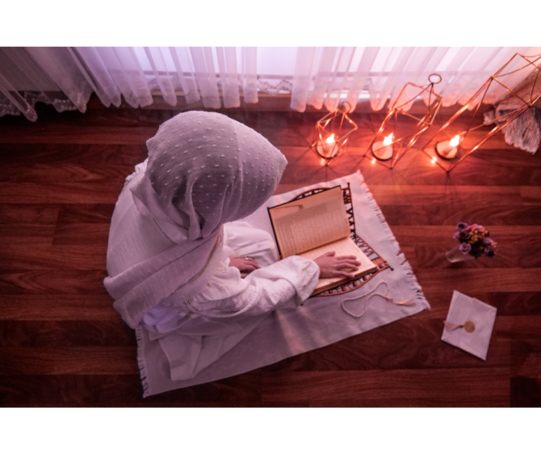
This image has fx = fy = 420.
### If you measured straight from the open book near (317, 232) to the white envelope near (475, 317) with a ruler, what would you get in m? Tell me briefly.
Roughly 0.71 meters.

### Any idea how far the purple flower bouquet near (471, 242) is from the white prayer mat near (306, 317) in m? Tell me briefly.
approx 0.63 meters

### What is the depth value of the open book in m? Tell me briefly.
Looks like 1.35 meters.

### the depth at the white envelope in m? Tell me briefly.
Roughly 1.54 meters.

